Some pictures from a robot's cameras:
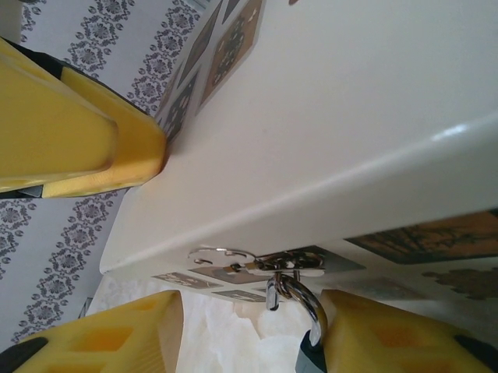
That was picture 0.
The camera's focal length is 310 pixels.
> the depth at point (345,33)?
51 mm
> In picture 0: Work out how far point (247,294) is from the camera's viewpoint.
147 mm
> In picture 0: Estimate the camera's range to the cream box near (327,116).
48 mm
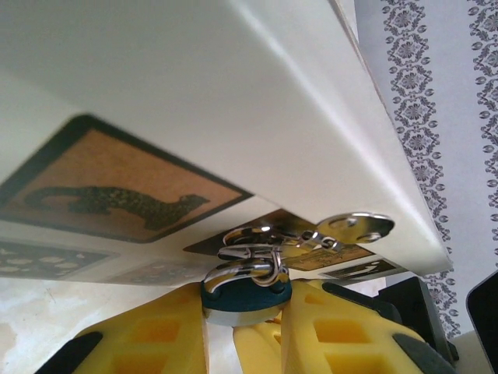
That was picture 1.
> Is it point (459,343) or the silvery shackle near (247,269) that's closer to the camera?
the silvery shackle near (247,269)
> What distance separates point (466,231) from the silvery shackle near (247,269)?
624 mm
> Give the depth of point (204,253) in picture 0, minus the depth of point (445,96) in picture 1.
-469 mm
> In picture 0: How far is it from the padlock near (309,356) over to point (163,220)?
58 mm
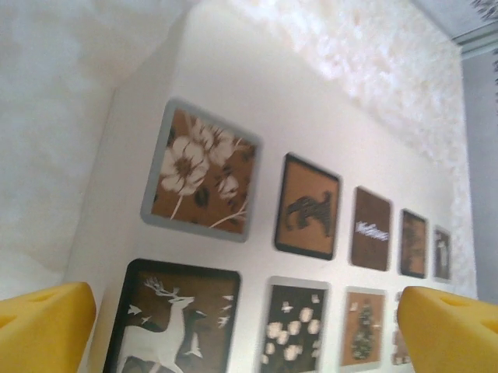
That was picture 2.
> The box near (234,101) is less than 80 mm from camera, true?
no
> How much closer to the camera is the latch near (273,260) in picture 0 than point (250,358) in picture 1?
35 mm
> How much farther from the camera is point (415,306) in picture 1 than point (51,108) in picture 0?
71 mm
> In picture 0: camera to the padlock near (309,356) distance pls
84 mm
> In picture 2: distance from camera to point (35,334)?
69 mm
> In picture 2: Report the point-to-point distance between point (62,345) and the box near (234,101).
89 mm
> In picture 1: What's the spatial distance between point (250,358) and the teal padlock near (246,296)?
53 mm
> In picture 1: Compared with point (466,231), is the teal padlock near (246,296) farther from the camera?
no
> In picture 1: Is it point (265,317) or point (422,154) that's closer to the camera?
point (265,317)
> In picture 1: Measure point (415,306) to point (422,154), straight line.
516 mm
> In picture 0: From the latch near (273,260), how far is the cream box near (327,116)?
46 mm
